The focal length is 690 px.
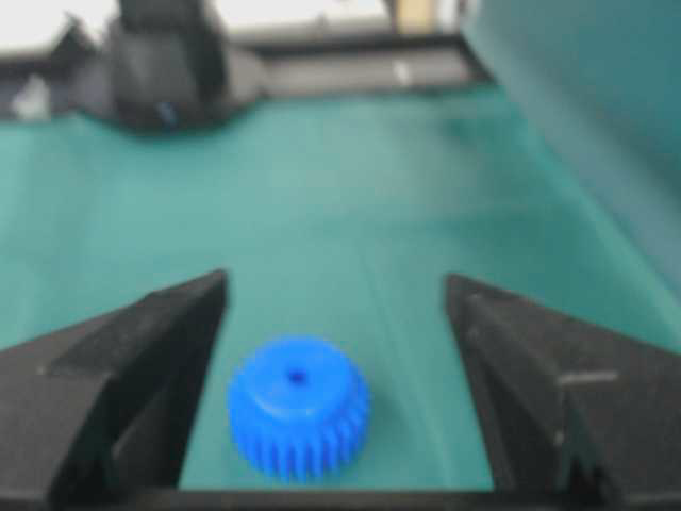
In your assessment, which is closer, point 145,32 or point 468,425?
point 468,425

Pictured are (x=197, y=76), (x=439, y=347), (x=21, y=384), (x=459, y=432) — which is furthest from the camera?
(x=197, y=76)

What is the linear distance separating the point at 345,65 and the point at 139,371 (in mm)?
754

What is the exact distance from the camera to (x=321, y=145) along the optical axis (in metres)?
0.673

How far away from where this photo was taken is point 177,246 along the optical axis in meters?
0.546

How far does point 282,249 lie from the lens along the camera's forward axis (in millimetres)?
545

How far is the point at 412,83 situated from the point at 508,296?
0.683 m

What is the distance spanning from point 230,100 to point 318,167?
133 millimetres

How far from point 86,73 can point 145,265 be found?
325 millimetres

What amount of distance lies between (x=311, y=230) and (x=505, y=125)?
270mm

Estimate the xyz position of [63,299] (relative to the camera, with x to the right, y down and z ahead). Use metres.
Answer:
(-0.196, 0.024, 0.496)

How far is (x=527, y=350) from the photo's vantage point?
0.108 metres

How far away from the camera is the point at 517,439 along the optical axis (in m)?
0.123

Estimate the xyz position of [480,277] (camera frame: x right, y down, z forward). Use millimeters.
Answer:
(109, 9, 522)

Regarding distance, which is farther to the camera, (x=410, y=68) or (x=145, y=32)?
(x=410, y=68)

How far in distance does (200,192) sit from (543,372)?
0.532m

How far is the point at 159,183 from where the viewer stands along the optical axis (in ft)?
2.022

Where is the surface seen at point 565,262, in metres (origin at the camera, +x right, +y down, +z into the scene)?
(0.178, -0.002, 0.538)

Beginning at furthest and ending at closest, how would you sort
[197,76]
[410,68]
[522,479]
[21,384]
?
1. [410,68]
2. [197,76]
3. [522,479]
4. [21,384]

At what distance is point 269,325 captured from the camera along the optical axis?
18.84 inches

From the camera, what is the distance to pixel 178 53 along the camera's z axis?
0.649 m

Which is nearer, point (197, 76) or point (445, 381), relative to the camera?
point (445, 381)

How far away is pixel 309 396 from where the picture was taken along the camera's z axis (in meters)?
0.374
